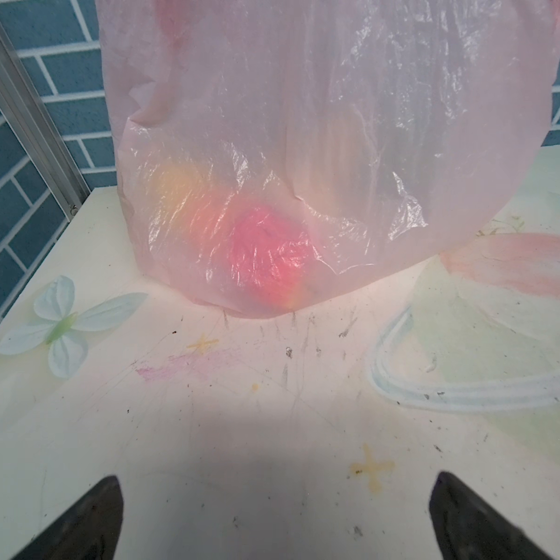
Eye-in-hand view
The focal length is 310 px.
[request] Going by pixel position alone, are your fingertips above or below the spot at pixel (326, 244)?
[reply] Below.
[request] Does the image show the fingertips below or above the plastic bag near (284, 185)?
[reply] Below.
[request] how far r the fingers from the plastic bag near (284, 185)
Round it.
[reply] About 7 in.
